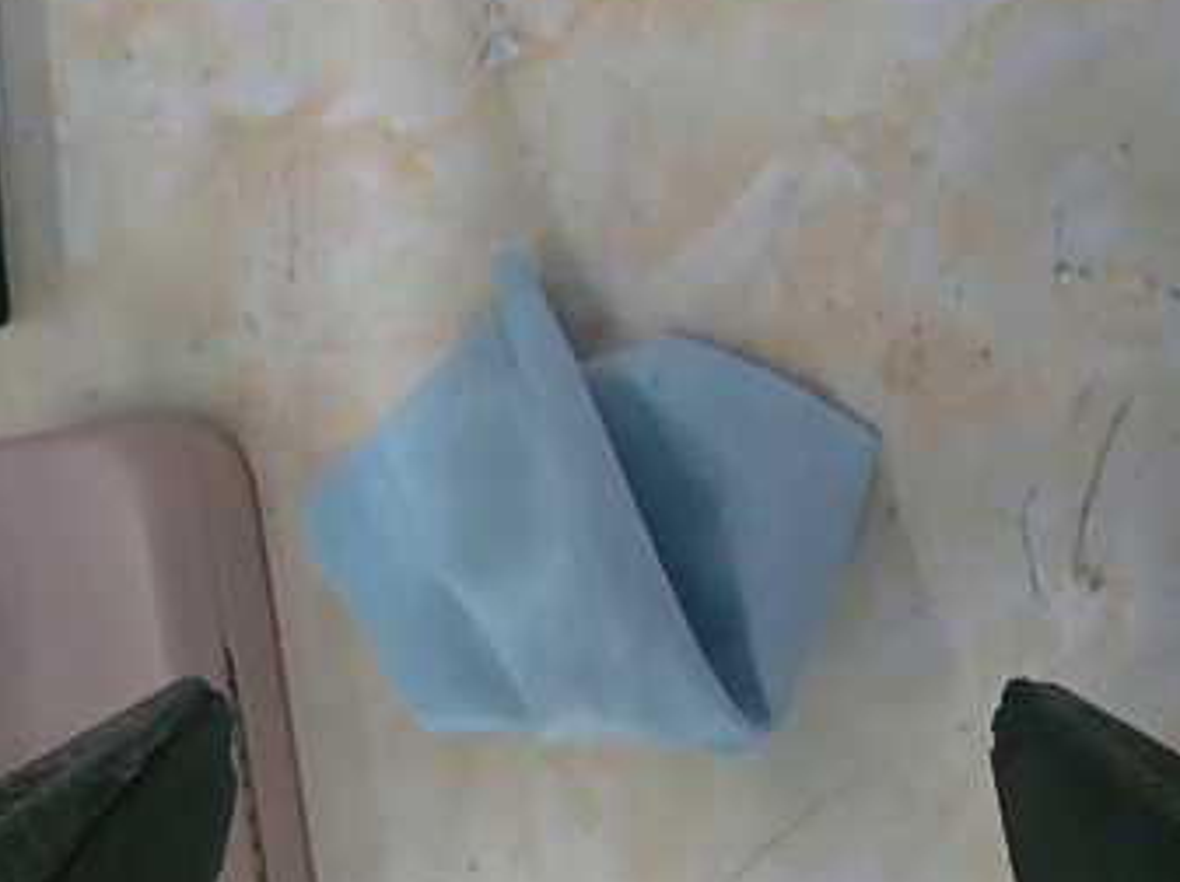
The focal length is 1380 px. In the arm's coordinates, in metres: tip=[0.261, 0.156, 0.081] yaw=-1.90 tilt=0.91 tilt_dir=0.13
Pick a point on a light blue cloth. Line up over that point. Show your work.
Light blue cloth: at (646, 621)
Going straight down, the gripper lands at: (804, 638)
Gap right in the image ≈ -0.021 m
Gap up in the image ≈ 0.002 m
Image right, in the arm's axes = (cos(yaw), sin(yaw)) = (cos(-1.90), sin(-1.90)) = (-0.323, -0.946)
Image up, in the arm's axes = (-sin(yaw), cos(yaw)) = (0.946, -0.323)
Move = gap right × image right + gap up × image up = -0.021 × (-0.323, -0.946) + 0.002 × (0.946, -0.323) = (0.009, 0.019) m
New position = tip + move = (0.261, 0.156) + (0.009, 0.019) = (0.270, 0.175) m
Distance to move = √(0.009² + 0.019²) = 0.021 m
Lined up before the move (within 0.02 m)? 0.021 ≥ 0.02, so no
